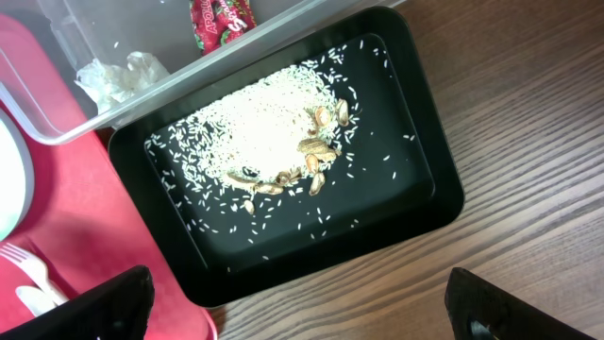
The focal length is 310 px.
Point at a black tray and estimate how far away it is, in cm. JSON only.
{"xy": [406, 206], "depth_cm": 29.6}
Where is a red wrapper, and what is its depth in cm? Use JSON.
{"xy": [223, 20], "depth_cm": 26.0}
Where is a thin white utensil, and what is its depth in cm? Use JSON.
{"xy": [20, 256], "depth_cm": 33.6}
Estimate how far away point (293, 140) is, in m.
0.28
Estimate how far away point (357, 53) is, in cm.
26.9
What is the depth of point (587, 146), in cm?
27.4
